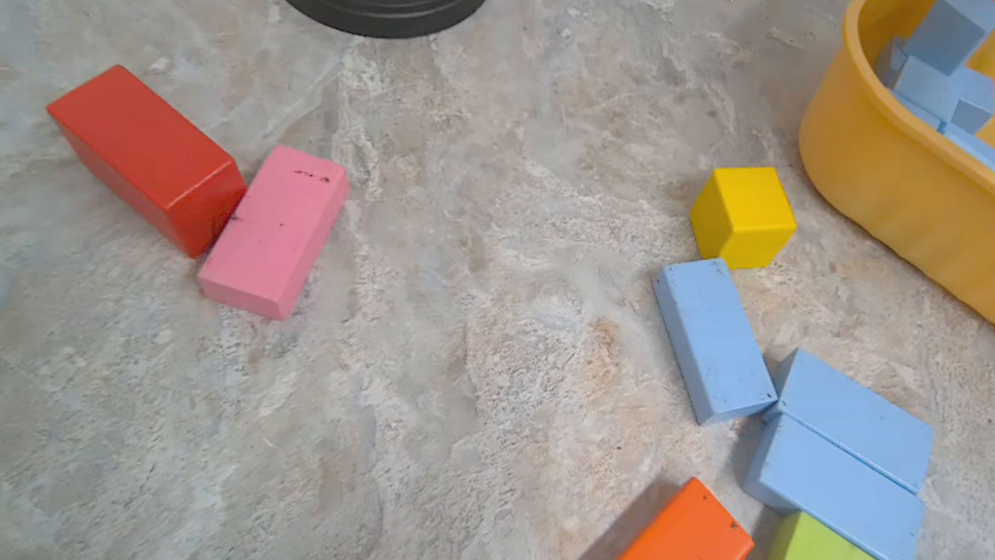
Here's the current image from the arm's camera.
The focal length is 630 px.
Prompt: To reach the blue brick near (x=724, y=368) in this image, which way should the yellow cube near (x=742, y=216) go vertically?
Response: down

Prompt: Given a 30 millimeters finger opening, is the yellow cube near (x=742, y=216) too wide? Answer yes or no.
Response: Yes.

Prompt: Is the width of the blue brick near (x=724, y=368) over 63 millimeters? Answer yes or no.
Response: No.

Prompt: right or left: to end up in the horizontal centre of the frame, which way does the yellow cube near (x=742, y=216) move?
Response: left

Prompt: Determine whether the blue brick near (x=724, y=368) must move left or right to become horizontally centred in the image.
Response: left

